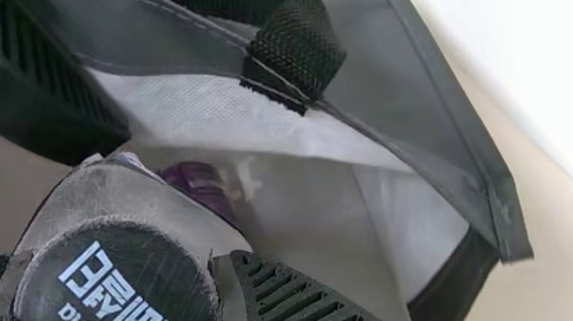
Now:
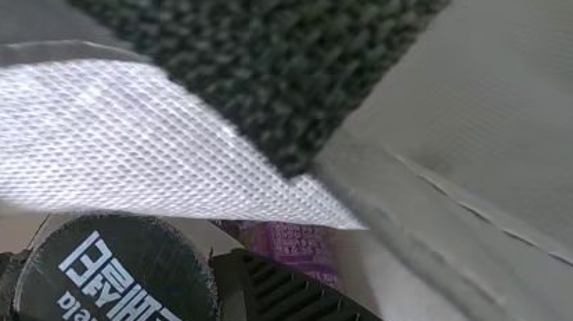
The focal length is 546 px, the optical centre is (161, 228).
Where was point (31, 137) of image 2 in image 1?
[175, 103]
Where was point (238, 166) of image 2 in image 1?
[256, 127]
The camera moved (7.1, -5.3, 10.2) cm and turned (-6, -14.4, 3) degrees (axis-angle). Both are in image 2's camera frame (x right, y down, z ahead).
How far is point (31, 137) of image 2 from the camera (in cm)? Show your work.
Match in image 1: (175, 103)
Lens distortion: small
Without the rotation = (175, 103) rotated by (6, 14.4, -3) degrees = (310, 30)
Parallax in x = 310 - 31 = 279 px
Pixels from centre = 310 - 161 = 149 px
Depth = (focal length * move right - pixels from centre * move ahead) / parallax = (546 * 7.1 - 149 * 10.2) / 279 = (3876.6 - 1519.8) / 279 = 2356.8 / 279 = 8.4 cm
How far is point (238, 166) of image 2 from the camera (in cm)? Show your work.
Match in image 1: (256, 127)
Lens distortion: small
Without the rotation = (256, 127) rotated by (6, 14.4, -3) degrees = (404, 46)
Parallax in x = 404 - 238 = 166 px
Pixels from centre = 404 - 161 = 243 px
Depth = (focal length * move right - pixels from centre * move ahead) / parallax = (546 * 7.1 - 243 * 10.2) / 166 = (3876.6 - 2478.6) / 166 = 1398 / 166 = 8.4 cm
